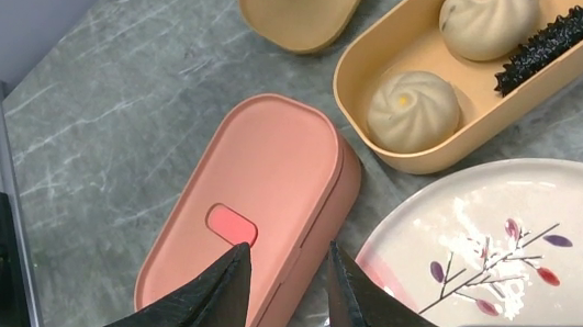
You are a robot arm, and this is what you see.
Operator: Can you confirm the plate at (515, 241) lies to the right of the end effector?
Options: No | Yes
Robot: Yes
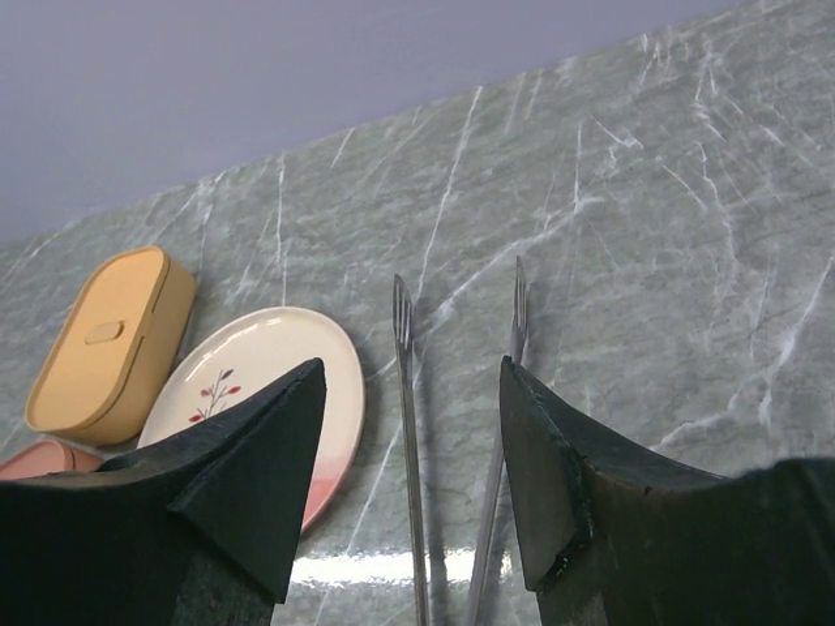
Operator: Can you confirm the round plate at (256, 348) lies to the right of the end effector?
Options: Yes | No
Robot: No
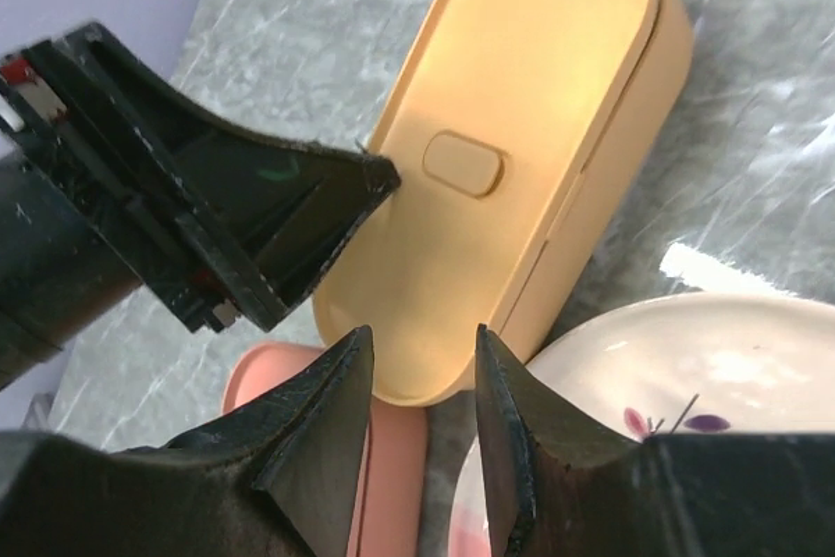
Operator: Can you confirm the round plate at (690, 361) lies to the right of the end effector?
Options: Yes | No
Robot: Yes
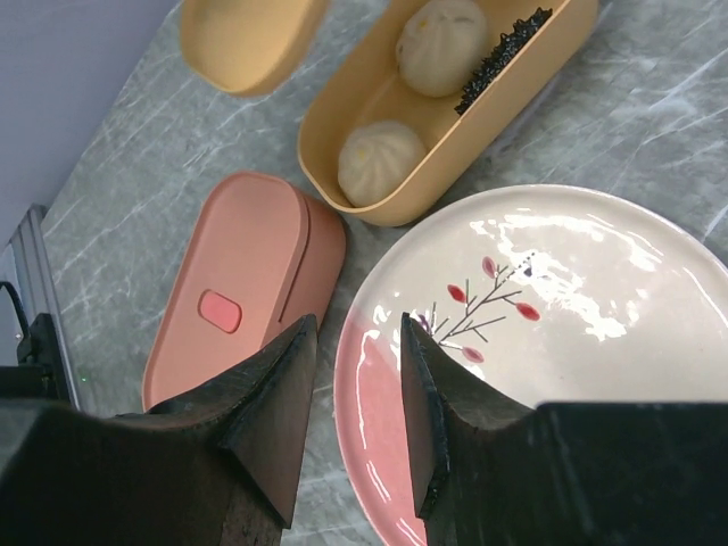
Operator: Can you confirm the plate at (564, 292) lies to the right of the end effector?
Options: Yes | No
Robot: Yes
